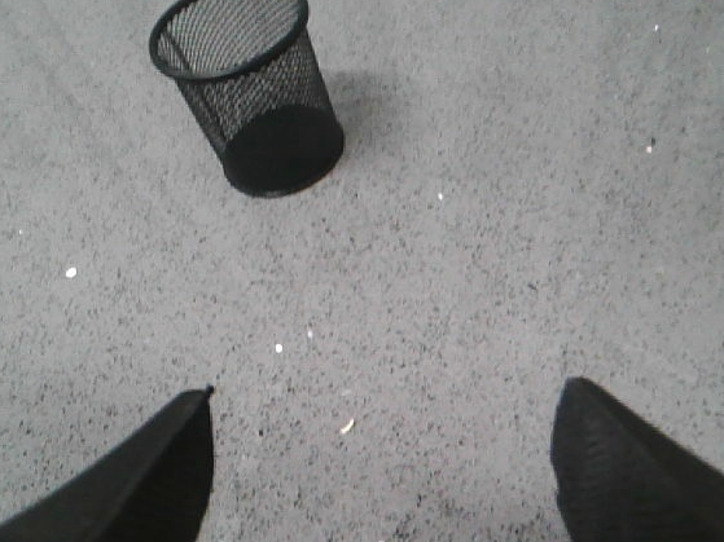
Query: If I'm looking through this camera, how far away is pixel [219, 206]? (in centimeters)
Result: Roughly 40.5 centimeters
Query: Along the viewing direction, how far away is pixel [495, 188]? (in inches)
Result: Roughly 14.5 inches
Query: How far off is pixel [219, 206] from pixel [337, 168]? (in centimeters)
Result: Roughly 7.8 centimeters
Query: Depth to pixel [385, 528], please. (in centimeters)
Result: Roughly 27.3 centimeters
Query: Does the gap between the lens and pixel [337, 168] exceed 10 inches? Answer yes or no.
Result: Yes
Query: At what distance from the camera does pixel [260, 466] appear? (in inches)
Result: Roughly 11.9 inches
